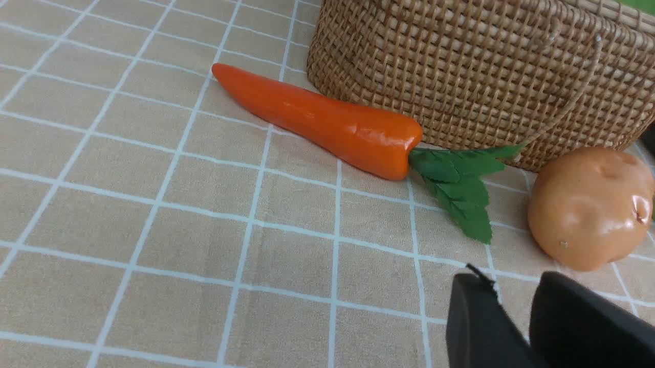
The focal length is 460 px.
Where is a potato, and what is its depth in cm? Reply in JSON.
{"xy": [588, 207], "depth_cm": 27.1}
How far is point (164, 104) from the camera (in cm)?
30.0
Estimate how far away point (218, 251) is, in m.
0.235
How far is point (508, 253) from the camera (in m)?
0.305
